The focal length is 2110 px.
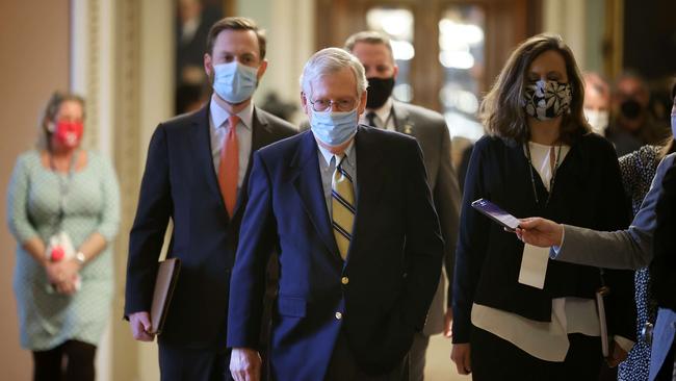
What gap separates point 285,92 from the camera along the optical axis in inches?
688

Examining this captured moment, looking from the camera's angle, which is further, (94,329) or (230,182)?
(94,329)

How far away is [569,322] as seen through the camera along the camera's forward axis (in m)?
6.60

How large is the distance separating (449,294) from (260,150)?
212cm

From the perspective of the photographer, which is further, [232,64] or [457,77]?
[457,77]

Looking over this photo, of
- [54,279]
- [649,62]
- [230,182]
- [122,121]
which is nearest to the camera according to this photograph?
[230,182]

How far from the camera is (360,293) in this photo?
251 inches

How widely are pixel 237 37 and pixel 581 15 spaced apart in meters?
10.4

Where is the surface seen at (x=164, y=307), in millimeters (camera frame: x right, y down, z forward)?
(-619, 418, 7547)

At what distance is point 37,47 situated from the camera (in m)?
12.7

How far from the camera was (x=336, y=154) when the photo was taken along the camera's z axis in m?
6.60

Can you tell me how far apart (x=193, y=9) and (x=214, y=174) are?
984cm

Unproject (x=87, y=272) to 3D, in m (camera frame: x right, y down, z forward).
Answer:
(-1.37, 0.45, 11.58)

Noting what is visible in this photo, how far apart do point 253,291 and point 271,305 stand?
861 mm

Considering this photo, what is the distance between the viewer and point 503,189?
6.80 meters

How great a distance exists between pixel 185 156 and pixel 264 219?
3.97ft

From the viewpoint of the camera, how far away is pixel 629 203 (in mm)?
6996

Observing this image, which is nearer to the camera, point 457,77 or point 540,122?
point 540,122

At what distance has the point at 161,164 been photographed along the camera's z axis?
305 inches

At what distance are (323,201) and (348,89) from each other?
0.35 metres

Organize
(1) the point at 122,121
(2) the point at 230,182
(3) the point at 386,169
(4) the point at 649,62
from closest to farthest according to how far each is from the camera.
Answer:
(3) the point at 386,169 < (2) the point at 230,182 < (1) the point at 122,121 < (4) the point at 649,62

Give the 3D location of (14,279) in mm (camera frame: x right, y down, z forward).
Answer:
(-1789, 491, 11664)

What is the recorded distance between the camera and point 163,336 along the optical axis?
7.69m
